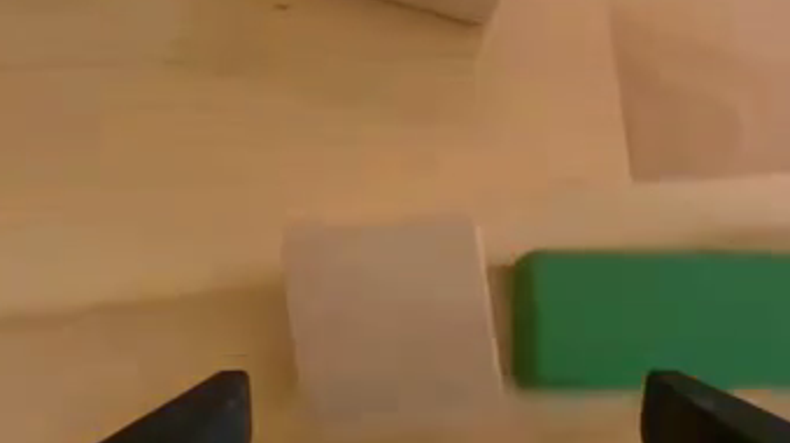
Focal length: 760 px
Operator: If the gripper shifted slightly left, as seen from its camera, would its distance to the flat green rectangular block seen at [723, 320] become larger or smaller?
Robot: larger
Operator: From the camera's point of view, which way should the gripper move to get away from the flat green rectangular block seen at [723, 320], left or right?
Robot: left
